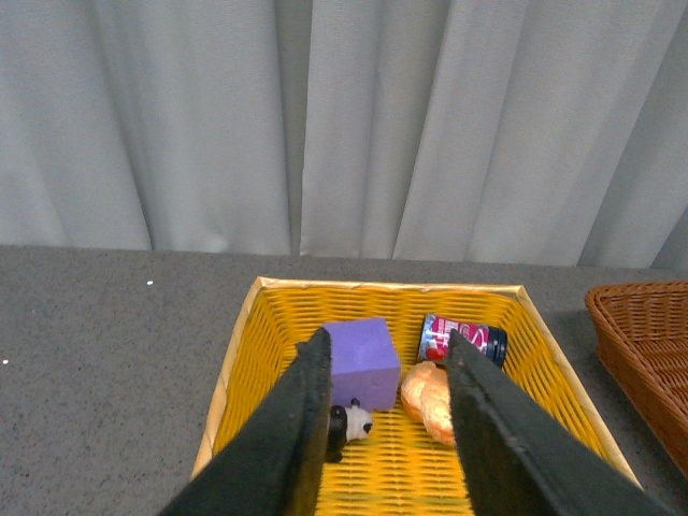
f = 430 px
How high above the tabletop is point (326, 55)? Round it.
0.26 metres
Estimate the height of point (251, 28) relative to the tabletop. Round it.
0.27 metres
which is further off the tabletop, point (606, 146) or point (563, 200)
point (606, 146)
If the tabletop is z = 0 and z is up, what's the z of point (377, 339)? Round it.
0.07 metres
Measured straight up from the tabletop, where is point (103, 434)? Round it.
0.00 metres
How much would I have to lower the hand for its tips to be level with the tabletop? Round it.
0.26 metres
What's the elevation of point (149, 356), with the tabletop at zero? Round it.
0.00 metres
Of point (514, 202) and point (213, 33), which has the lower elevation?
point (514, 202)
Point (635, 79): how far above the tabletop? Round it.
0.25 metres
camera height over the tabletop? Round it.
0.34 metres
